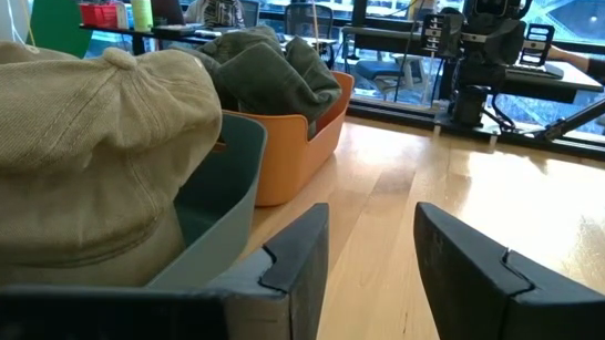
how far do my fingers have to go to hit the tan hat at pixel (x=98, y=127), each way
Use cm. Digits only. Positive means right and down and forward. Answer: [-12.8, -0.7, 7.7]
How far forward along the gripper's axis does the orange bin at pixel (x=297, y=153) sit relative to the gripper's fingertips? Use cm. Digits only. Answer: 28.4
so is the orange bin at pixel (x=297, y=153) left of the tool tip or what
(Y/N) Answer: Y.
